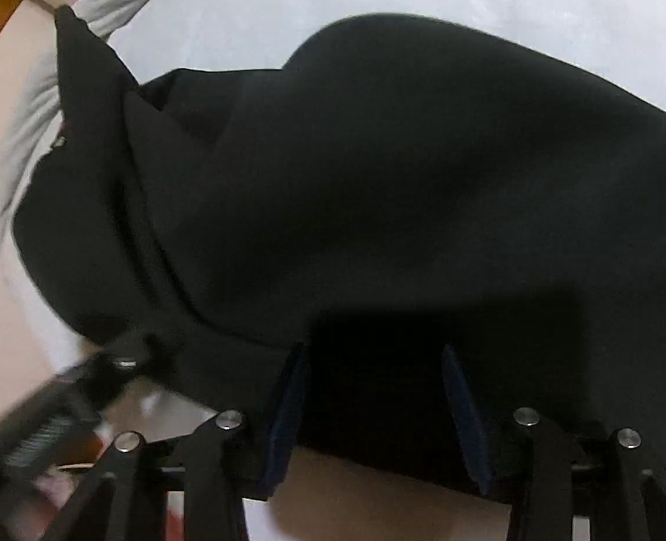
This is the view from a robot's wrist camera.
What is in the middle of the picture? It is a large piece of black fabric, possibly a garment, lying with some folds.
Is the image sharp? No, it is rather soft and grainy, and the dark piece at the lower left is clearly blurred.
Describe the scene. A large black cloth lies on a pale, whitish surface, with folds bunched up on the left. The dark fingers of a gripper, with blue pads and round metal fasteners, reach in from the bottom edge. Part of another dark mechanical piece is blurred at the lower left.
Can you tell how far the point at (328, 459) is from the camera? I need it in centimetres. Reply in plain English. 12.9 cm or so.
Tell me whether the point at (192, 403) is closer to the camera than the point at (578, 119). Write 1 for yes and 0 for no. 0
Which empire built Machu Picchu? The Inca Empire built Machu Picchu in the 15th century.
